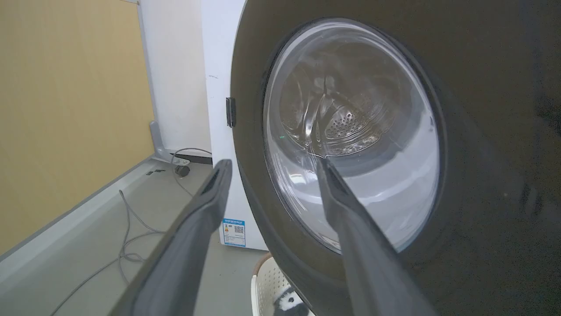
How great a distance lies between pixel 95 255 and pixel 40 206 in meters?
0.232

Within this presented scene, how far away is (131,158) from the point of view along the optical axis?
977 millimetres

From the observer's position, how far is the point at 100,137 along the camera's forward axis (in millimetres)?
813

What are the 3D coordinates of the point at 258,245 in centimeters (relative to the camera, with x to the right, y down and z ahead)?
(-6.0, 28.7, 66.3)

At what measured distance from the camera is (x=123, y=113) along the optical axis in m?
0.903

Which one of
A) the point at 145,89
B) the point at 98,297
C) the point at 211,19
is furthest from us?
the point at 145,89

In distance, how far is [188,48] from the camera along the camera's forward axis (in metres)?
0.952

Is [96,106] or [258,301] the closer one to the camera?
[258,301]

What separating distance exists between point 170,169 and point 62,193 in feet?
1.564

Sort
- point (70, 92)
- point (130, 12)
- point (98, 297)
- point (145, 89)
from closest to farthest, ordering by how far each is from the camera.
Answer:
point (98, 297) < point (70, 92) < point (130, 12) < point (145, 89)

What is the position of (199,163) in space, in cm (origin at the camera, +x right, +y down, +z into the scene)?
(-44.2, 5.7, 120.7)

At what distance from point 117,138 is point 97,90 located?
0.678ft

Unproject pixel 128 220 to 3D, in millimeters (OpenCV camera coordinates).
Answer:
(-577, 262, 810)

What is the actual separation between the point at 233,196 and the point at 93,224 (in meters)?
0.630

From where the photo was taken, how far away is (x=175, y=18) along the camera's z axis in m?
0.903

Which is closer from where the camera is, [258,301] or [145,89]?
[258,301]

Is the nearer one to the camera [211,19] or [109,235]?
[211,19]

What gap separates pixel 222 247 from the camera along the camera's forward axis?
0.712 metres

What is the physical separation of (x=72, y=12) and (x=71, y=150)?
0.452m

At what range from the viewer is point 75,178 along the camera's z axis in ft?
2.433

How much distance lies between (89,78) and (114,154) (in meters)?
0.316

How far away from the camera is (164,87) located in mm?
1045

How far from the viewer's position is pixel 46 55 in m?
0.593
